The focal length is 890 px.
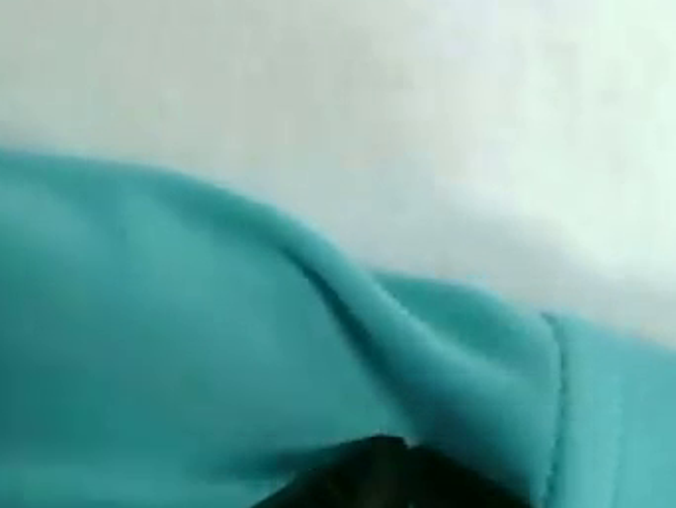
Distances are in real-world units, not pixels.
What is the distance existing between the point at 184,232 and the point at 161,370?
0.062 feet

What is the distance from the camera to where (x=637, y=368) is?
0.116 metres

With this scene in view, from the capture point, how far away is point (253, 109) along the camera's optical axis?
0.390 feet

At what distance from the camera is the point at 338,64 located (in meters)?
0.116

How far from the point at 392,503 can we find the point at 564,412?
0.027 m

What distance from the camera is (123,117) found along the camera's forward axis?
0.398 ft

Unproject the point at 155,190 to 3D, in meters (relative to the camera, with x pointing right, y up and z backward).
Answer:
(-0.023, 0.008, -0.119)

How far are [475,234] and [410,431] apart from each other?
0.095 feet

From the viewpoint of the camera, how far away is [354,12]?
114 millimetres

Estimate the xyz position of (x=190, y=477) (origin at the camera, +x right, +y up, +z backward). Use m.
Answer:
(-0.020, -0.031, -0.124)

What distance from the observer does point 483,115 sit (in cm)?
11.5

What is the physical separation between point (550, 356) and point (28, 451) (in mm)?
71

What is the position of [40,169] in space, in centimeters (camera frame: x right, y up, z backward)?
(-3.7, 1.0, -12.0)

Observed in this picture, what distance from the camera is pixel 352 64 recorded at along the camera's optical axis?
11.6 centimetres

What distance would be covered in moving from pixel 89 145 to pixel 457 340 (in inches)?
2.12

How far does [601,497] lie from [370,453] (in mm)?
32

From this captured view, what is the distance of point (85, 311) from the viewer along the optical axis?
0.120 meters

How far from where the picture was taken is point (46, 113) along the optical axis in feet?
0.402
